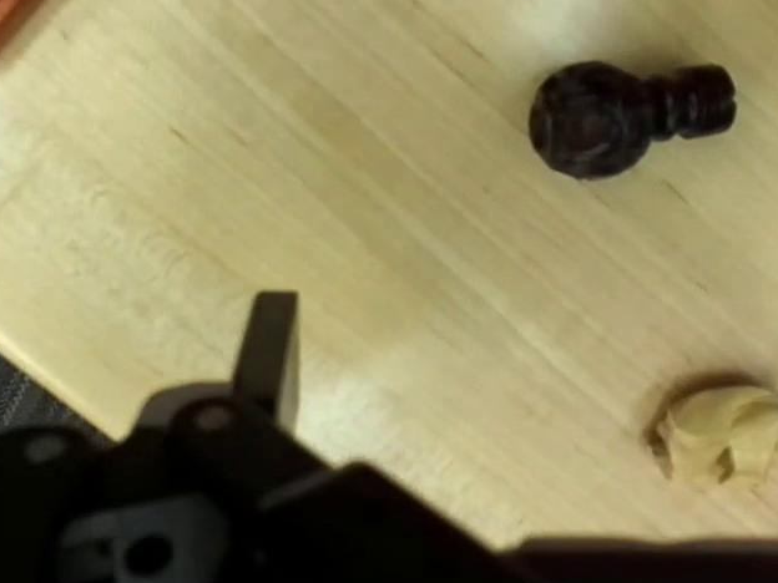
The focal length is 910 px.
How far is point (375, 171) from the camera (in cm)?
22.1
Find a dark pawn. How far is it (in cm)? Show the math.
Location: (601, 109)
Edges: (530, 120), (733, 120)
Size in pixels = 733 - 530 = 203 px
Physical size ≈ 4.6 cm
Distance = focal length · physical size / size in pixels = 910 · 4.6 / 203 = 20.6 cm
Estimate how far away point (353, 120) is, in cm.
21.8
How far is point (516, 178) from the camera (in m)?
0.222
